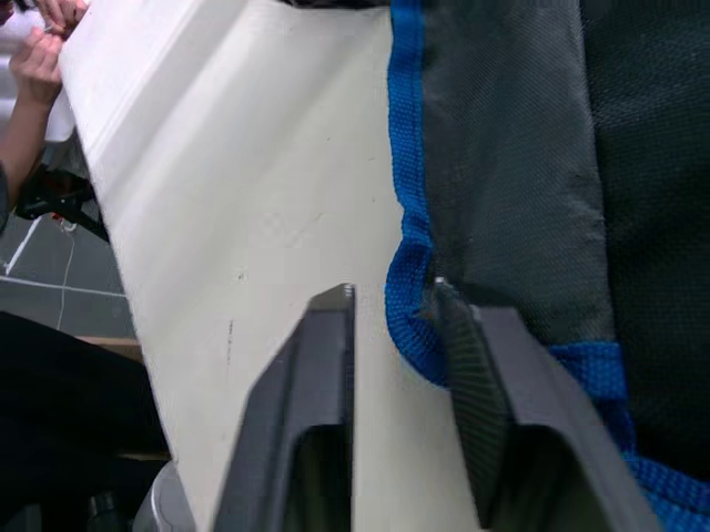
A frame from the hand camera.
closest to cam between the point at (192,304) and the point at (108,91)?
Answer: The point at (192,304)
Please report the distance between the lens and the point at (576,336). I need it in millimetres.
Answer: 83 mm
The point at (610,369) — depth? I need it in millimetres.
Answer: 79 mm
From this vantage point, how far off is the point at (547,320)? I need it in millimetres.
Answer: 86 mm
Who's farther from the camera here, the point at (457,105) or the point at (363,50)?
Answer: The point at (363,50)
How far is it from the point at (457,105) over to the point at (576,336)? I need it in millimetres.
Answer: 70 mm
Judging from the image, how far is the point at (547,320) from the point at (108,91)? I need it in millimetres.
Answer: 401 mm
